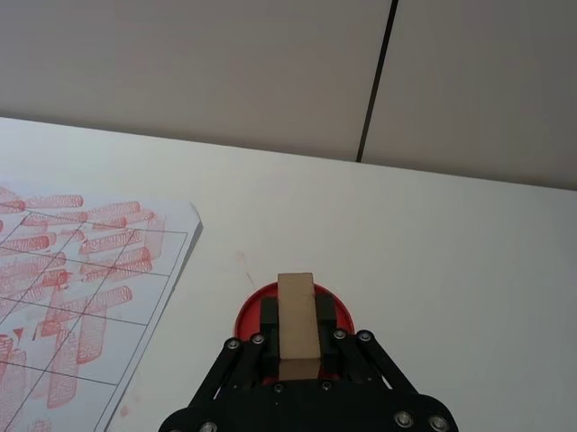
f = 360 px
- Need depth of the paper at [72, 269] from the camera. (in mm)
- 223 millimetres
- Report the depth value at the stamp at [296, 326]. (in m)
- 0.16 metres
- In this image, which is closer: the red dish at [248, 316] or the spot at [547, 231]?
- the red dish at [248, 316]
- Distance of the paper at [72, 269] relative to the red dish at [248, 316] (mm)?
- 118 millimetres
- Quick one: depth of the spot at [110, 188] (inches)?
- 11 inches
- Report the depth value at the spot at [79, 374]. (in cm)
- 18 centimetres
